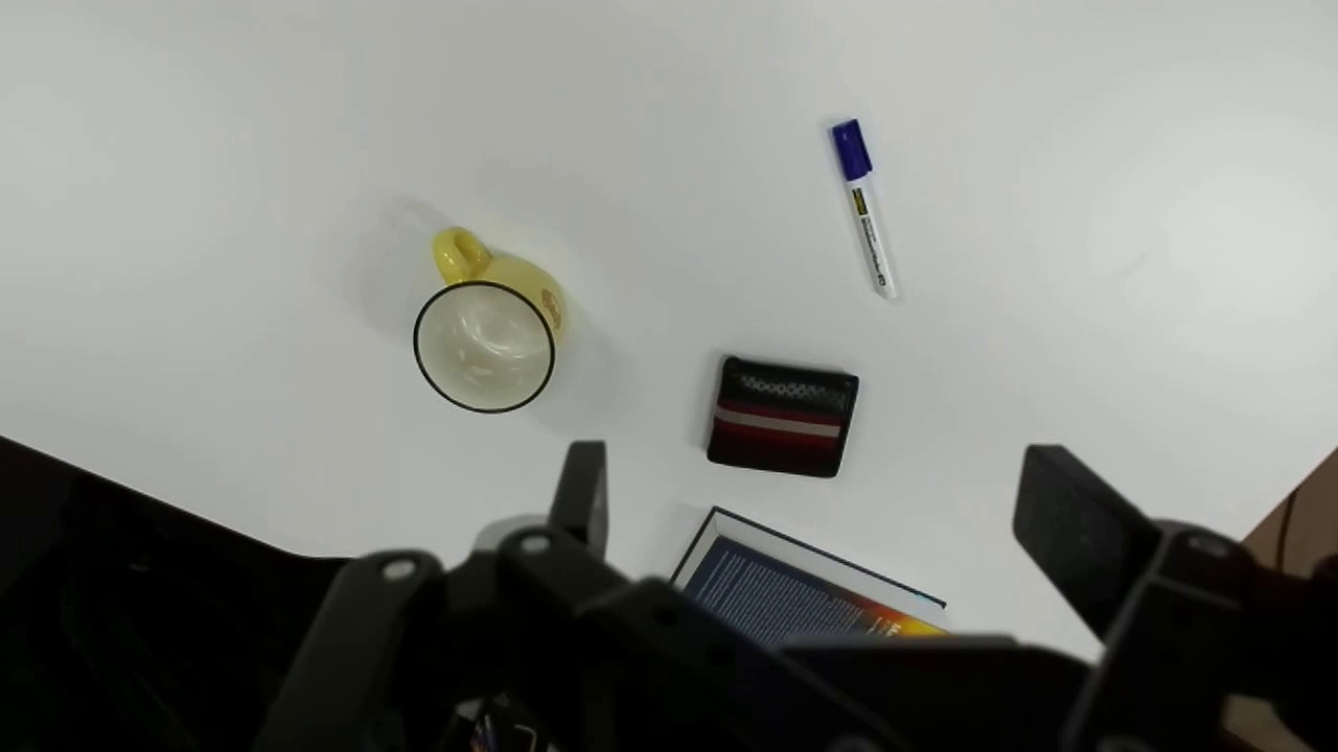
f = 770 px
Q: If the image were flipped top-to-bottom, would the wallet lie to the left or right of the mug?
A: Right
Q: Horizontally in the camera view, the space between the mug and the wallet lies on which side of the wallet, right or left?
A: Left
